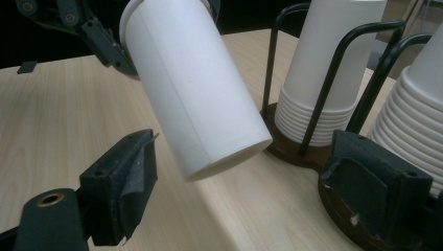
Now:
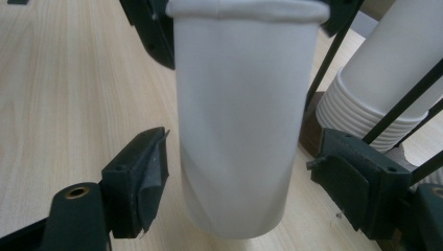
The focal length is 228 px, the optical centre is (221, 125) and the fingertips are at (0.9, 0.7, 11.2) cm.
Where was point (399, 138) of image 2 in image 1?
[343, 127]
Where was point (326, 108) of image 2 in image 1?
[280, 116]
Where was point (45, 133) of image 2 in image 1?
[49, 168]
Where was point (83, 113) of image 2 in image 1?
[79, 148]
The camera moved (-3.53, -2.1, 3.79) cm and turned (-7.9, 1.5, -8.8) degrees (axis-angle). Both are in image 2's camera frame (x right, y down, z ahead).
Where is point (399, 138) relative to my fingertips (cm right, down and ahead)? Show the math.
Match in image 1: (343, 127)
Lens distortion: small
Without the rotation = (343, 127) rotated by (7.9, -1.5, 8.8) degrees = (336, 114)
Shift in x = 336 − 399 = -63 px
Pixels from centre = 336 − 221 = 115 px
Depth = (focal length × move right − pixels from centre × move ahead) ÷ shift = (228 × (-3.53) − 115 × 3.79) ÷ (-63) = (-804.84 − 435.85) ÷ (-63) = -1240.69 ÷ (-63) = 19.7 cm
Right of the camera ≈ 15.6 cm
Down from the camera ≈ 1.2 cm
From the fingertips = (right, down, depth) − fingertips = (15.6, 1.2, 19.7) − (0.9, 0.7, 11.2) = (14.7, 0.5, 8.5) cm
Between the fingers? no
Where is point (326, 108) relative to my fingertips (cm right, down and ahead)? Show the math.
Match in image 1: (280, 116)
Lens distortion: small
Without the rotation = (280, 116) rotated by (7.9, -1.5, 8.8) degrees = (277, 93)
Shift in x = 277 − 326 = -49 px
Pixels from centre = 277 − 221 = 56 px
Depth = (focal length × move right − pixels from centre × move ahead) ÷ shift = (228 × (-3.53) − 56 × 3.79) ÷ (-49) = (-804.84 − 212.24) ÷ (-49) = -1017.08 ÷ (-49) = 20.8 cm
Right of the camera = (x − centre x) × depth ÷ focal length = (326 − 221) × 20.8 ÷ 228 = 9.6 cm
Down from the camera = (y − centre y) × depth ÷ focal length = (108 − 125) × 20.8 ÷ 228 = -1.6 cm
From the fingertips = (right, down, depth) − fingertips = (9.6, -1.6, 20.8) − (0.9, 0.7, 11.2) = (8.7, -2.3, 9.6) cm
Between the fingers? no
